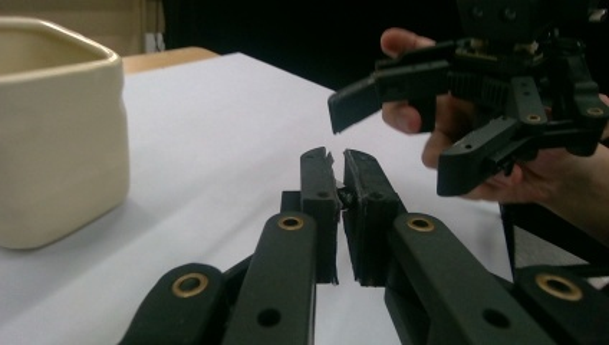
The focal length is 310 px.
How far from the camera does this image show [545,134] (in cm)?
14.8

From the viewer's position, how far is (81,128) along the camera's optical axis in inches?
6.65

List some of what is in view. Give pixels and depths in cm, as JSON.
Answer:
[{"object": "cup", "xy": [56, 135], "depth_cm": 15.9}]

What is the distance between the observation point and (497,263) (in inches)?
11.22

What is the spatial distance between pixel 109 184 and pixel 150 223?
0.039 m

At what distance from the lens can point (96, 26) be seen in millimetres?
1522

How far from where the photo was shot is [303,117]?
446 millimetres

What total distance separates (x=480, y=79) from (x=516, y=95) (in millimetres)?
31

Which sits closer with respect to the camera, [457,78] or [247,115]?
[457,78]

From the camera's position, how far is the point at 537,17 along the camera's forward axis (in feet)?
0.535

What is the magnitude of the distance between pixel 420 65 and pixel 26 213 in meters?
0.243

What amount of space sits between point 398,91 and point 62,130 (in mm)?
191

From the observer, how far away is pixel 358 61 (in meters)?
1.165

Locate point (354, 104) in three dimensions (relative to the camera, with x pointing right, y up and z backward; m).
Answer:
(0.032, 0.045, -0.204)

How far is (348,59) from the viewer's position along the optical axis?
117.9 cm

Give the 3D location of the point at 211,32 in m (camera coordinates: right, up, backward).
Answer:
(-0.411, 0.622, -1.377)

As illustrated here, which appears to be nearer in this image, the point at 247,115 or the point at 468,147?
the point at 468,147

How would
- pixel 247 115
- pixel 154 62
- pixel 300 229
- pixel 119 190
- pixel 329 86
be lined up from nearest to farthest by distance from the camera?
pixel 300 229, pixel 119 190, pixel 247 115, pixel 154 62, pixel 329 86
